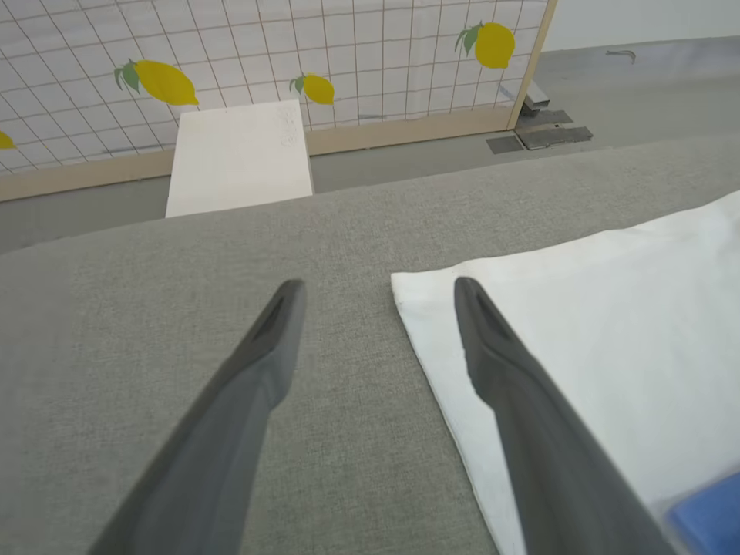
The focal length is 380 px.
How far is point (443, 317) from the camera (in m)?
0.21
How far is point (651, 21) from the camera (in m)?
0.89
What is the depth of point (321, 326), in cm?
21.1
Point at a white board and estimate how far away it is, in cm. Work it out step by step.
Pixel: (239, 157)
Edge pixels: (172, 165), (306, 147)
Apparent size = √((306 - 172)² + (165 - 147)²) = 135 px
Physical size ≈ 22.2 cm
Depth = focal length × physical size / apparent size = 380 × 22.2 / 135 = 62.5 cm
